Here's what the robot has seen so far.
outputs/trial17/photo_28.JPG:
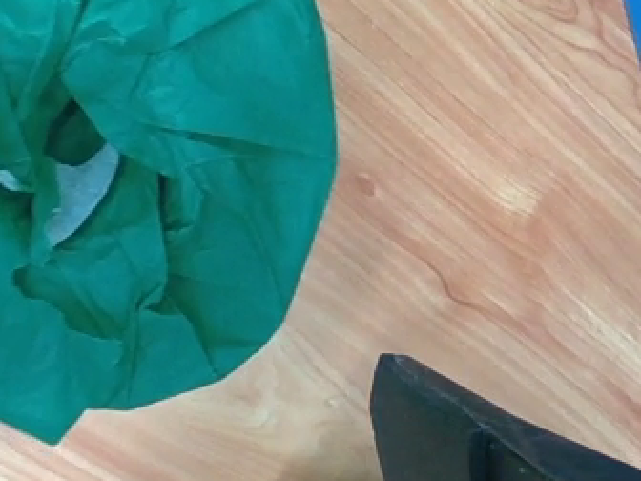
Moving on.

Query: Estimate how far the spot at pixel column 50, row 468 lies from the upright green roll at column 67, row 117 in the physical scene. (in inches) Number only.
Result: 6.7
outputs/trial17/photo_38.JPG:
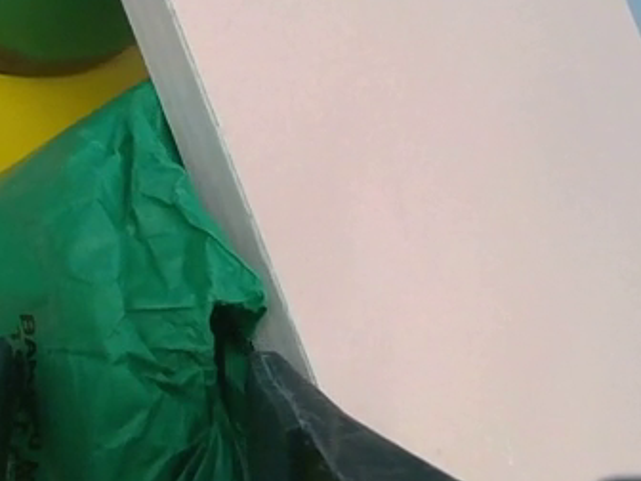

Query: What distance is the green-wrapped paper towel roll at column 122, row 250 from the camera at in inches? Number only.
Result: 5.4
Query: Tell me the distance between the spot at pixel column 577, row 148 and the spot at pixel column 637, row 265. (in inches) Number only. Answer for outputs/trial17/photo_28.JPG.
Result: 2.4
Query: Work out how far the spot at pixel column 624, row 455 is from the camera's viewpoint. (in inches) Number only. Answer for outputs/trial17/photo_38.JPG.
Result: 8.5
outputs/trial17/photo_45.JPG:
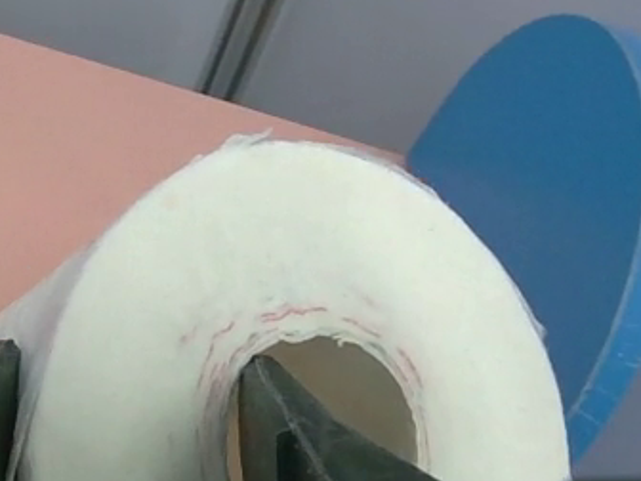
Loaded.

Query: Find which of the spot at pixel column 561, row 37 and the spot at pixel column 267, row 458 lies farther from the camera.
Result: spot at pixel column 561, row 37
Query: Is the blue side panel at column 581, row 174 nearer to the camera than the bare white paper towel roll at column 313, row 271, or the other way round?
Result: bare white paper towel roll
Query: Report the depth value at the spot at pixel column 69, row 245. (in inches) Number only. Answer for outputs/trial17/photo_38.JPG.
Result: 5.3
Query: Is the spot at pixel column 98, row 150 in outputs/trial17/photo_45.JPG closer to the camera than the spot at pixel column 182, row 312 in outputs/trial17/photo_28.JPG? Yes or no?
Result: no
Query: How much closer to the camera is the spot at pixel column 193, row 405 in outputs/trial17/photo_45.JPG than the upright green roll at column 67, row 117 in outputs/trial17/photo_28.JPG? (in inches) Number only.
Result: 1.1
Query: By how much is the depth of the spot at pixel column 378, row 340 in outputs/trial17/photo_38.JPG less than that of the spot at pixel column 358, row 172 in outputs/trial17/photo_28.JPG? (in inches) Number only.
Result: 6.1
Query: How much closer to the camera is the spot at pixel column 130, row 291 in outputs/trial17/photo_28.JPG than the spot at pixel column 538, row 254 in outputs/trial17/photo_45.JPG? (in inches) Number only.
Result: 5.0
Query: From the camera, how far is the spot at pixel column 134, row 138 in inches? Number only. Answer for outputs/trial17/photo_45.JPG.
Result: 14.4
